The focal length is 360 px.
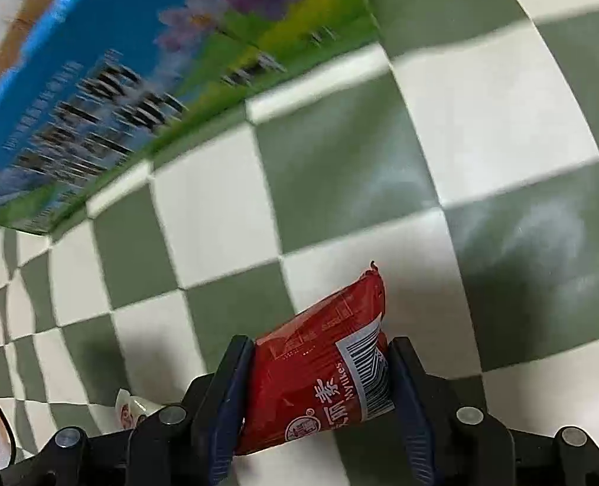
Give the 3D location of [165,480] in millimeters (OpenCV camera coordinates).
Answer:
(-26, 44, 55)

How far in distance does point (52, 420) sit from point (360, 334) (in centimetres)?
37.3

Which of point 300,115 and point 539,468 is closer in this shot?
point 539,468

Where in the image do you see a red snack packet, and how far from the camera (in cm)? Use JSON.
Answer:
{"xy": [322, 371], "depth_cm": 9.8}

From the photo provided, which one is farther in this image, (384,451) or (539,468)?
(384,451)

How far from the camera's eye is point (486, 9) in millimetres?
144

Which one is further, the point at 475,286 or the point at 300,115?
the point at 300,115

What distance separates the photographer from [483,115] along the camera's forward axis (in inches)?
5.73

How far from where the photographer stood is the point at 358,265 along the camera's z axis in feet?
0.556

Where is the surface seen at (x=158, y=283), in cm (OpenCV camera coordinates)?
(-9.3, 2.6, 22.8)

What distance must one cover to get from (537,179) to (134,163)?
245 millimetres

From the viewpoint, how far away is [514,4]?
136 millimetres

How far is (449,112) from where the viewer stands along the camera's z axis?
15.3 centimetres

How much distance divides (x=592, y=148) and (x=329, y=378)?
14.9cm

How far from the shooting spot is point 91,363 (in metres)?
0.259

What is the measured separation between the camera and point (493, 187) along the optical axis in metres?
0.143

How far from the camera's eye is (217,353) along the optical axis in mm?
208

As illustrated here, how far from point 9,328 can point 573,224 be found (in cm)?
55.0
